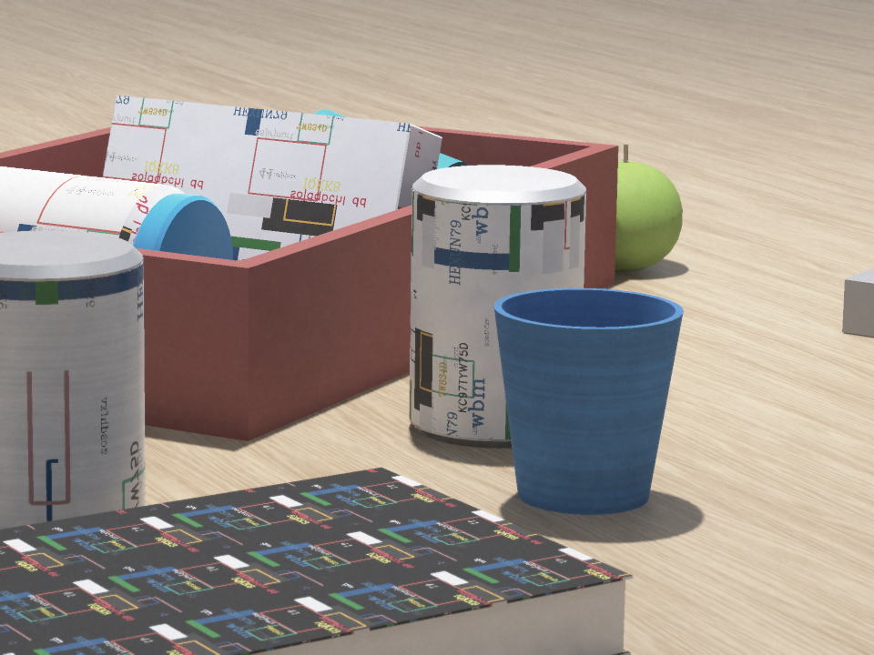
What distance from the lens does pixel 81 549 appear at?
0.972m

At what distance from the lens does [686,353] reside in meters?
1.390

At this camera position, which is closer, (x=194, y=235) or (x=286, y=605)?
(x=286, y=605)

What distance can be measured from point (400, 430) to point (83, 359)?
0.234 meters

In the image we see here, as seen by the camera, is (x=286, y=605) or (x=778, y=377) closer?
(x=286, y=605)

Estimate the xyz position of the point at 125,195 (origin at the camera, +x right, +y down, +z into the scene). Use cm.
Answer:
(-14.6, -6.2, 134.2)

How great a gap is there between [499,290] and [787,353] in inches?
9.72

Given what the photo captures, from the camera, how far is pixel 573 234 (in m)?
1.206

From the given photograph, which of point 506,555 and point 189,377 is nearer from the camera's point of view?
point 506,555

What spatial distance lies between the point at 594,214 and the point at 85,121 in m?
0.656

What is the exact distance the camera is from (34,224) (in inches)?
53.03

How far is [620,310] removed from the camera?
1.158 meters

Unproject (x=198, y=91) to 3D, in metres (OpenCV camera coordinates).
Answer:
(-0.184, -0.183, 2.225)

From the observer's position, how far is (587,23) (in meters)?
2.702

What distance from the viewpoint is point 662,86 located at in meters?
2.290

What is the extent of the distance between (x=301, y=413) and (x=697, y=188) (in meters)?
0.635

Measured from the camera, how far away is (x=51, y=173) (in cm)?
138.0

